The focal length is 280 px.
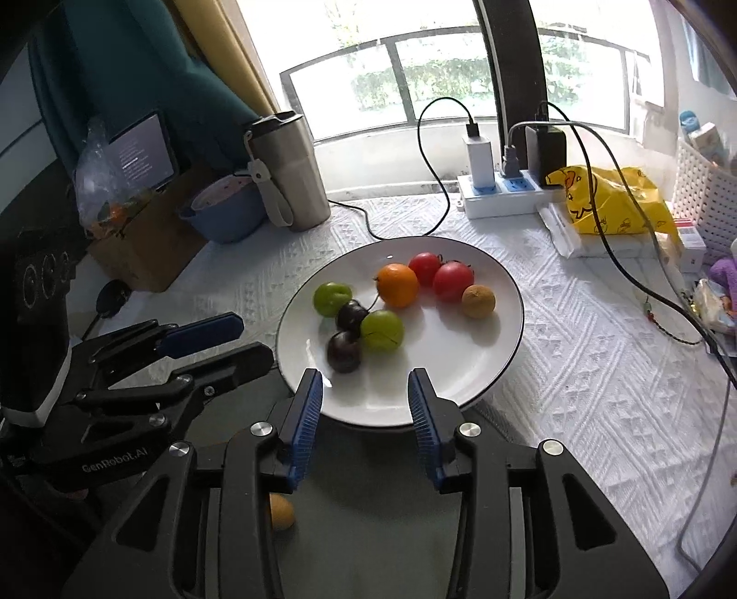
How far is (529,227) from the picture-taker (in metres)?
0.257

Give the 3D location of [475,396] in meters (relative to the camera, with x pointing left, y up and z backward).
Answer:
(-0.056, -0.048, -0.130)

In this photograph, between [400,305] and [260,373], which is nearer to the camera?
[260,373]

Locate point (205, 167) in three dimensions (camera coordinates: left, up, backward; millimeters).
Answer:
(303, 255, -435)

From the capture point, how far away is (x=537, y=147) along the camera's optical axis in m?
0.227

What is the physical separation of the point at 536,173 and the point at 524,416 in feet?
0.856

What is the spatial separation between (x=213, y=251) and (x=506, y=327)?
443 millimetres

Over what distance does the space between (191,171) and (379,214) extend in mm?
359

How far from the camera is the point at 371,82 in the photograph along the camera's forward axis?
1392mm

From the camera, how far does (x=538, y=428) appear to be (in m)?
0.134

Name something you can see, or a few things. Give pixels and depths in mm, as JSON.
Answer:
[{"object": "white plate", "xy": [484, 369], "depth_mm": 157}, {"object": "power strip", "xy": [502, 196], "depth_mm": 269}, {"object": "brown kiwi-like fruit", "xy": [478, 301], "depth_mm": 184}, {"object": "tabletop", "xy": [599, 369], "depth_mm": 140}, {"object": "blue bowl", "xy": [226, 212], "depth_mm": 364}, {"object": "steel tumbler", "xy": [290, 171], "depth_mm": 318}]

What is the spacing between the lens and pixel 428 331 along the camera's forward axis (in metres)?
0.203

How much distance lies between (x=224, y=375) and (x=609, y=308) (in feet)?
0.870

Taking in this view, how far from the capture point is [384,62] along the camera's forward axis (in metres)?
1.262

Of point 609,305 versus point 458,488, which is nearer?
point 458,488

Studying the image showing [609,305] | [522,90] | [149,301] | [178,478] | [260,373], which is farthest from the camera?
[149,301]

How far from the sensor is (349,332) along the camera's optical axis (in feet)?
0.639

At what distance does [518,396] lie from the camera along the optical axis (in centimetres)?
15.3
